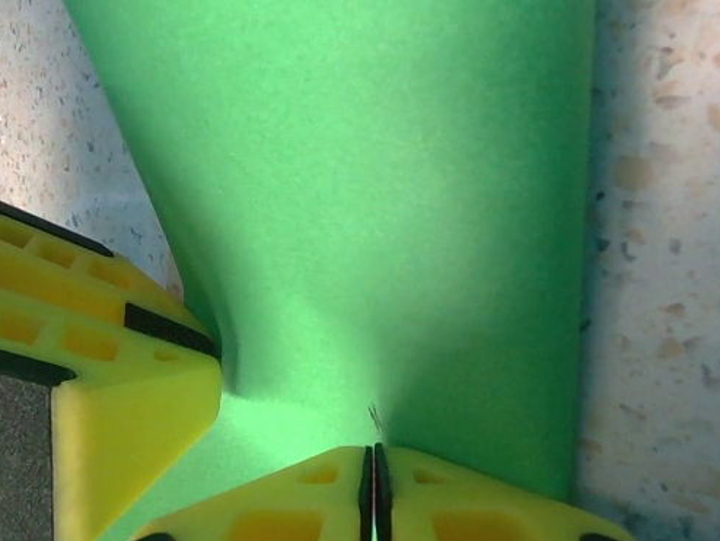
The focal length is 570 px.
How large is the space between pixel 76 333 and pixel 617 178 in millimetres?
91

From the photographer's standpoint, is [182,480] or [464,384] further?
[182,480]

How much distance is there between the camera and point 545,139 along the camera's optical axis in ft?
0.23

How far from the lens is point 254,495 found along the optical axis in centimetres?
7.3

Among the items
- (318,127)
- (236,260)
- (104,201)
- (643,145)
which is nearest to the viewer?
(643,145)

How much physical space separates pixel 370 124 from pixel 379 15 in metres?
0.01

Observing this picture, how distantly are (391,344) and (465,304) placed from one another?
1.6 centimetres

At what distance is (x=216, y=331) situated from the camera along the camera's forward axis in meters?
0.12

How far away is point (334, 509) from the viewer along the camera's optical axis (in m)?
0.07

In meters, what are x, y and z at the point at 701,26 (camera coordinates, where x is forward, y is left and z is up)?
(0.058, -0.036, 0.025)

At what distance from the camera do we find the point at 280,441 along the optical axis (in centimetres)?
11.4

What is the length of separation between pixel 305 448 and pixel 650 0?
9.0cm

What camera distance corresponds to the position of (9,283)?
0.12m

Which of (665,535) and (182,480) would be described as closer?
(665,535)

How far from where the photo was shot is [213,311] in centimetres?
12.5

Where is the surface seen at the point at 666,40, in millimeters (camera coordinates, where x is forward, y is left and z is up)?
(61, -33, 25)

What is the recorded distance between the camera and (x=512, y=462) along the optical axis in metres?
0.08

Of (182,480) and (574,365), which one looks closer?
(574,365)

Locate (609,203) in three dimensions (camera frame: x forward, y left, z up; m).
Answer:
(0.067, -0.030, 0.008)

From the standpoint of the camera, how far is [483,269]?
77 mm

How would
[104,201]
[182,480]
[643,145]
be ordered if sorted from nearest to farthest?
1. [643,145]
2. [182,480]
3. [104,201]

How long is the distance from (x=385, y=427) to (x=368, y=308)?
20mm
